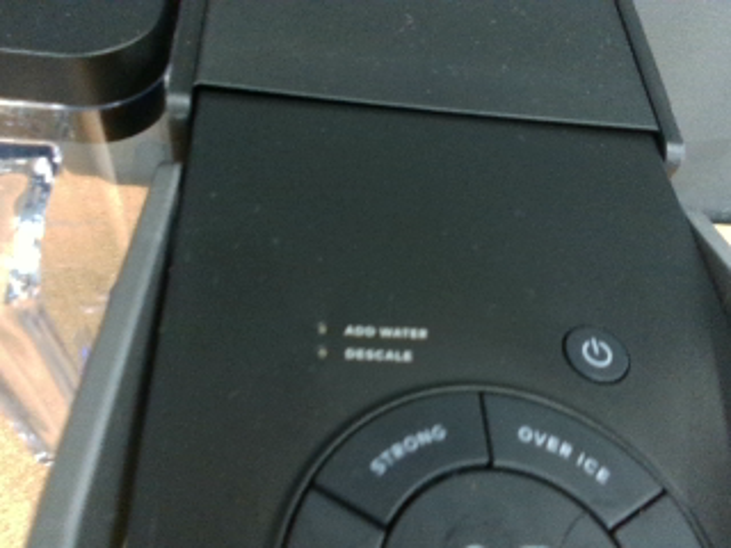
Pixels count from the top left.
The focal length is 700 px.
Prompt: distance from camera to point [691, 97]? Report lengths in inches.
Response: 20.2 inches

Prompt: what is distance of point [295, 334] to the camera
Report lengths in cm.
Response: 12.3 centimeters

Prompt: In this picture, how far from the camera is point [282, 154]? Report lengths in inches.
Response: 5.8 inches

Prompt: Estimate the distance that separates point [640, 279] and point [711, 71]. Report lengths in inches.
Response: 16.8 inches

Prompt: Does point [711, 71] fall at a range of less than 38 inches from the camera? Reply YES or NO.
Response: YES

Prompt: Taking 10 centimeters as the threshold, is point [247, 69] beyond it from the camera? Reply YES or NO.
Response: YES

